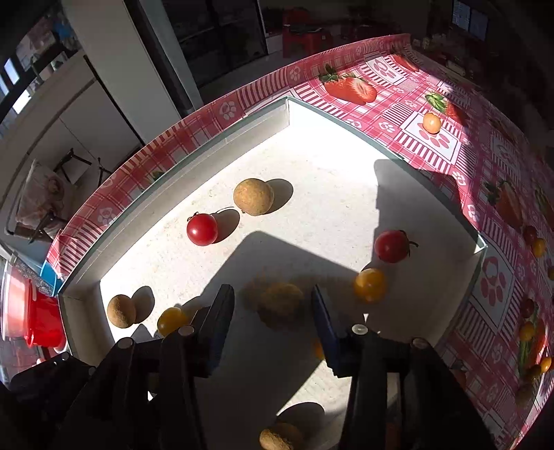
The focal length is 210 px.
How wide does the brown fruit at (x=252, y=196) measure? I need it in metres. 0.027 m
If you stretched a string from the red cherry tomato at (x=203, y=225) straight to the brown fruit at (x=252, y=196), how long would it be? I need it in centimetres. 3.8 cm
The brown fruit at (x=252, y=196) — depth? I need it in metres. 0.135 m
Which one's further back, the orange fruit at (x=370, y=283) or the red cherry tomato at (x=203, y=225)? the red cherry tomato
